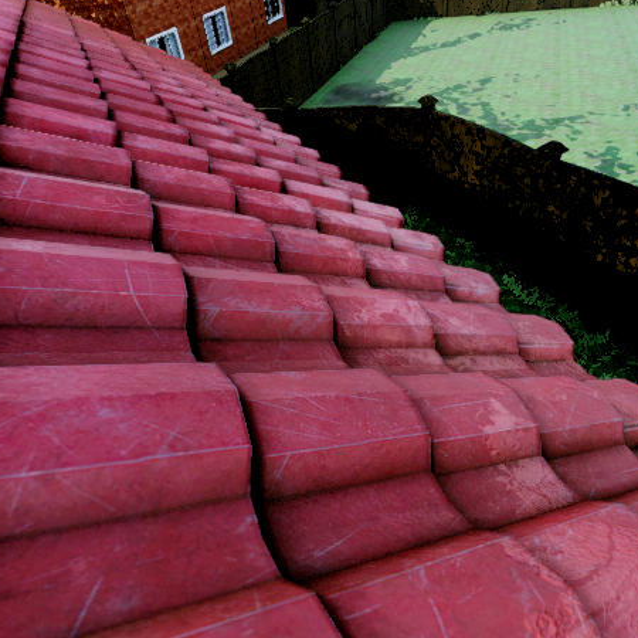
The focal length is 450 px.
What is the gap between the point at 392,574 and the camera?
744 mm

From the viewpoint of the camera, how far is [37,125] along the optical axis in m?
2.24

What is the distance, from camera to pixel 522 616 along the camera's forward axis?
715 millimetres

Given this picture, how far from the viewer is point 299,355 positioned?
1.38 meters

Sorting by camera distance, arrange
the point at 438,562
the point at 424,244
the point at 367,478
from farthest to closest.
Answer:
the point at 424,244
the point at 367,478
the point at 438,562

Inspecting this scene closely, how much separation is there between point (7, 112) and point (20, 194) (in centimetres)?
105

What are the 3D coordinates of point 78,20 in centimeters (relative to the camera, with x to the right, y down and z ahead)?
(-357, -439, 712)

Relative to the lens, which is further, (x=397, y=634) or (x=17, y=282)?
(x=17, y=282)

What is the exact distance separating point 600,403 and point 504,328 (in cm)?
52

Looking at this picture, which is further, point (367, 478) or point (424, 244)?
point (424, 244)

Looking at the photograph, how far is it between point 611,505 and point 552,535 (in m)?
0.30

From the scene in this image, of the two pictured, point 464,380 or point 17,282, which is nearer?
point 17,282

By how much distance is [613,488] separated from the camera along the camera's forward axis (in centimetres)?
140

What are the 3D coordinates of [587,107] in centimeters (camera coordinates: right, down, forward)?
(861, -670, 1517)

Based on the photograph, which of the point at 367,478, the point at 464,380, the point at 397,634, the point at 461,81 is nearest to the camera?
the point at 397,634

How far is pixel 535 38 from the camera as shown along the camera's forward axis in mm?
22332

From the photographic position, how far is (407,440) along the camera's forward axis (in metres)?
1.07

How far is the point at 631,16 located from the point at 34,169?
30.4 m

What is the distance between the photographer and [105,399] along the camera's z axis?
2.62 feet

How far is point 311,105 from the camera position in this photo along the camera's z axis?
61.4 ft

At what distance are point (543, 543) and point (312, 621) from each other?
2.01ft

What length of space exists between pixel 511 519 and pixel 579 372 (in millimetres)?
1446

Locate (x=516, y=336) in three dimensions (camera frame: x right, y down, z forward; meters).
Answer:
(0.90, 0.09, 2.08)
